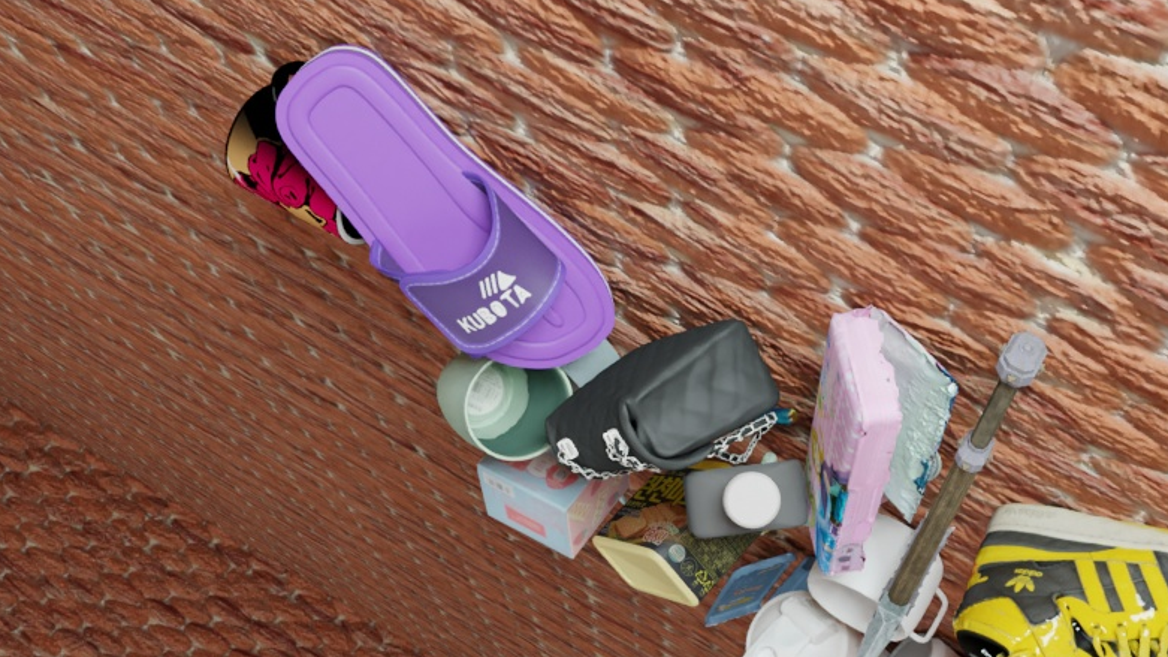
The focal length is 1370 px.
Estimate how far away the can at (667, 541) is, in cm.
115.8
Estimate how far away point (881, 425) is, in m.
0.854
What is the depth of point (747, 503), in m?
0.938
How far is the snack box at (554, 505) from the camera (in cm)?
118.7
